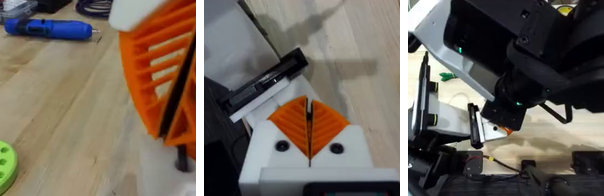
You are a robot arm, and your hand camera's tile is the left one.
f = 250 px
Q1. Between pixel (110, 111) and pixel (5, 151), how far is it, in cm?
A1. 17.3 centimetres

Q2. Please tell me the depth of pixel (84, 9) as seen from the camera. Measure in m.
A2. 0.809 metres

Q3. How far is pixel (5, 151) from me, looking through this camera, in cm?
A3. 34.4 centimetres

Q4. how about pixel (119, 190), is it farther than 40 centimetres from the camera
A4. no

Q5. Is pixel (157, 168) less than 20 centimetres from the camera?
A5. yes

